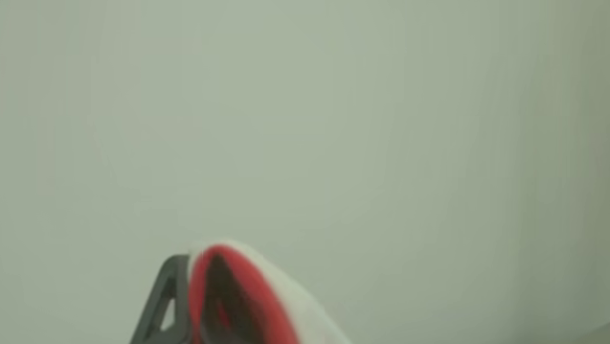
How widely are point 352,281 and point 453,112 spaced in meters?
0.424

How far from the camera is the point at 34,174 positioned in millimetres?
633

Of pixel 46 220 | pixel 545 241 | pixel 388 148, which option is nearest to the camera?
pixel 46 220

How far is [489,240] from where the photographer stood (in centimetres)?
119.2

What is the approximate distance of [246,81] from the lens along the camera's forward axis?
83.7 cm

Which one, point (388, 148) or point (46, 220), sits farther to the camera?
point (388, 148)

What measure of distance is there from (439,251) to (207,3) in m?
0.717

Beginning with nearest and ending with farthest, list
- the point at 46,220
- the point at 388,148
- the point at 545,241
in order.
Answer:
the point at 46,220
the point at 388,148
the point at 545,241

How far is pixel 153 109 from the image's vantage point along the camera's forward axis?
742 mm

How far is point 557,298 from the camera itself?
4.460 ft

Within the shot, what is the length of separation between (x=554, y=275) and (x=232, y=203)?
95.9cm

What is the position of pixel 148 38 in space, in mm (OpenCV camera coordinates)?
(-244, -212, 738)

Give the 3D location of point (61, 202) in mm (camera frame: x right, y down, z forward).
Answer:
(-365, 42, 656)

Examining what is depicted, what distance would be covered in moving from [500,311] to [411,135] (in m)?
0.533

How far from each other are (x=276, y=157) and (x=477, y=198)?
53.2 cm

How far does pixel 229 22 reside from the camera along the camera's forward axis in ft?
2.686

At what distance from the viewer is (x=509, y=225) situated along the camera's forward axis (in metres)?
1.230

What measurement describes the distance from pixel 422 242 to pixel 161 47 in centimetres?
68.4

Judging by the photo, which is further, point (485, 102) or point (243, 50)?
point (485, 102)

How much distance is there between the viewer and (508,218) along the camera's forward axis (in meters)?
1.228

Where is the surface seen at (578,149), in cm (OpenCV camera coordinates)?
(69.4, -5.1, 136.9)

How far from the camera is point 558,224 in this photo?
1339mm

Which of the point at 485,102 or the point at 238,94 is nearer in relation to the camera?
the point at 238,94
